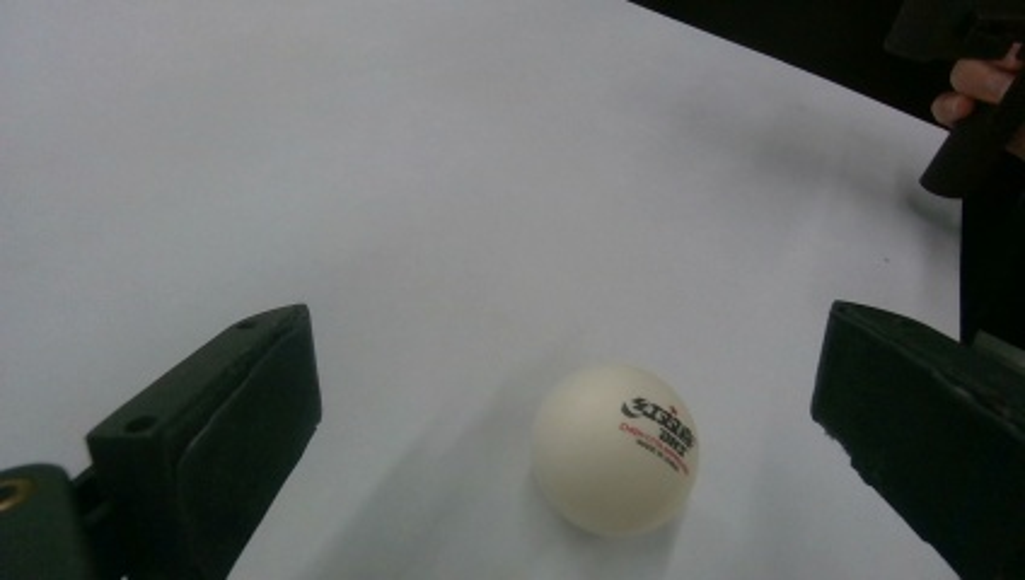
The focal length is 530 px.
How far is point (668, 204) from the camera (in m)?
0.254
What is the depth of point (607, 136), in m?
0.288
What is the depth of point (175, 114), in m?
0.222
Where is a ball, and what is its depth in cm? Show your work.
Pixel: (612, 443)
Edges: (615, 366), (615, 535)
Apparent span = 535 - 366 = 169 px
Physical span ~ 3.8 cm
Depth = focal length * physical span / apparent span = 530 * 3.8 / 169 = 11.9 cm
